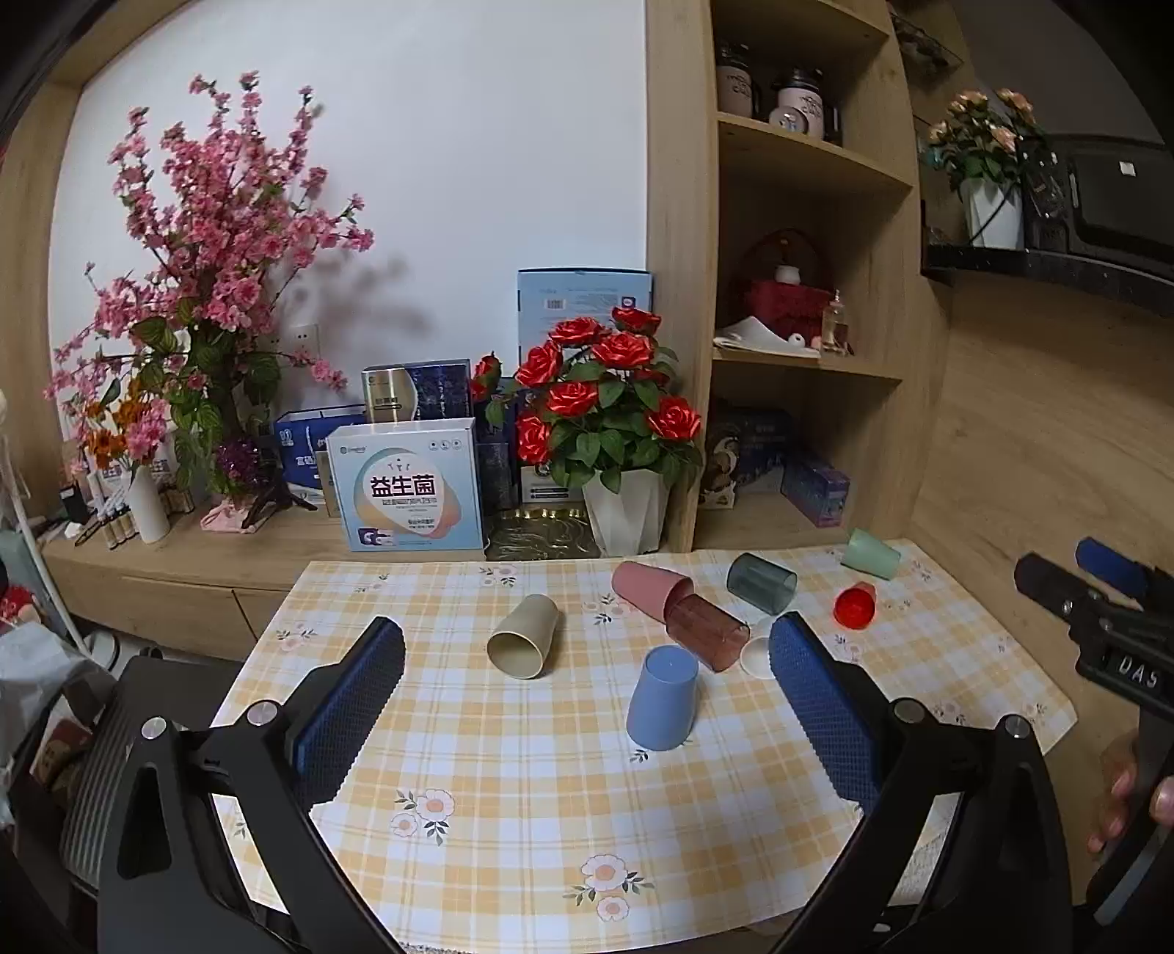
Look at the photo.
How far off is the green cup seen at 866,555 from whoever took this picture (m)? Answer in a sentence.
The camera sees the green cup seen at 866,555 at a depth of 0.680 m.
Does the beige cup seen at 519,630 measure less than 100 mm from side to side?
yes
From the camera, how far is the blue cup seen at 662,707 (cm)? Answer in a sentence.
The camera is separated from the blue cup seen at 662,707 by 39.0 cm.
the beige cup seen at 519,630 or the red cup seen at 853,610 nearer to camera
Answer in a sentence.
Of the two, the beige cup seen at 519,630 and the red cup seen at 853,610, the one nearest the camera is the beige cup.
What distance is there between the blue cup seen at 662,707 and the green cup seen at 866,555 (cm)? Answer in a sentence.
Measured point to point, the blue cup seen at 662,707 and the green cup seen at 866,555 are 52.1 cm apart.
